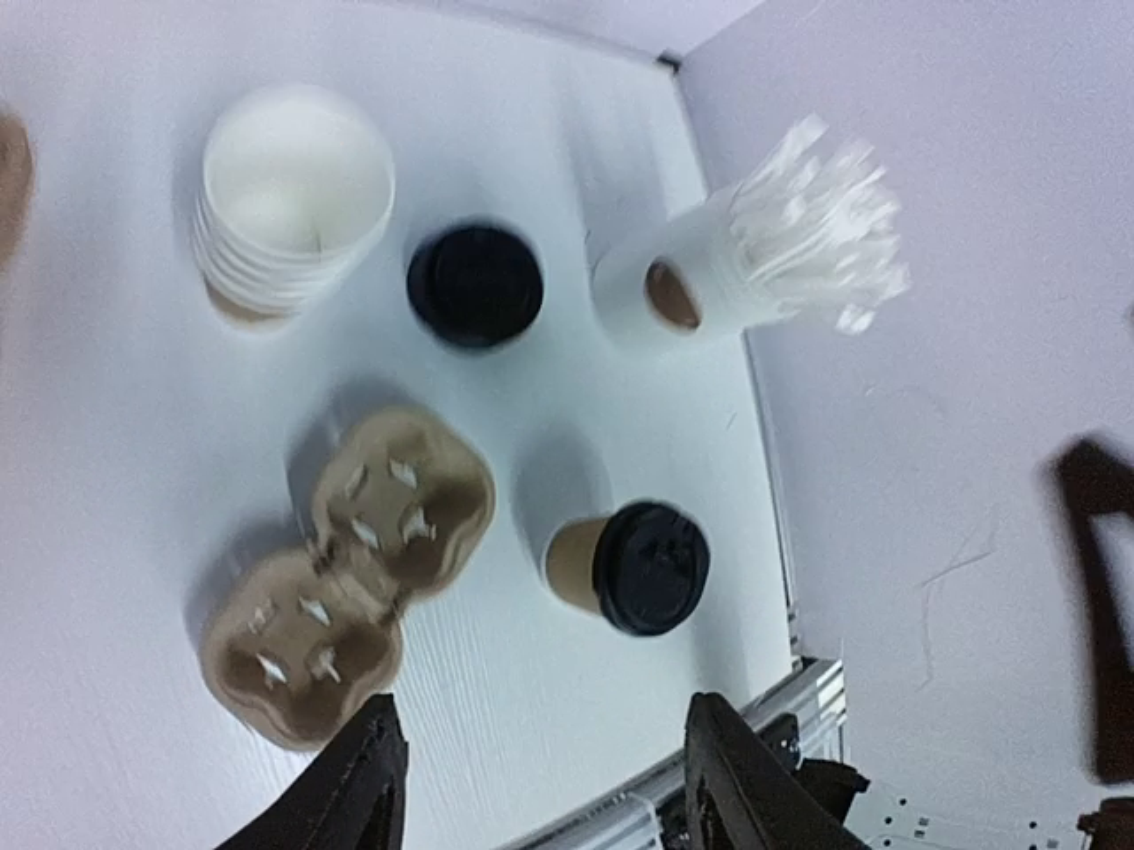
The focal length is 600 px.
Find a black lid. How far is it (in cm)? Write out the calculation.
Position in the image: (651, 553)
Endpoints: (633, 632), (665, 505)
Size in pixels = sqrt((665 - 633)^2 + (632 - 505)^2) = 131 px
Real size: about 8.2 cm
Depth = focal length * real size / size in pixels = 600 * 8.2 / 131 = 37.6 cm
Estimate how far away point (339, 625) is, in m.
0.340
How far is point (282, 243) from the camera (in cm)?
30.9
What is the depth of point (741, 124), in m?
0.606
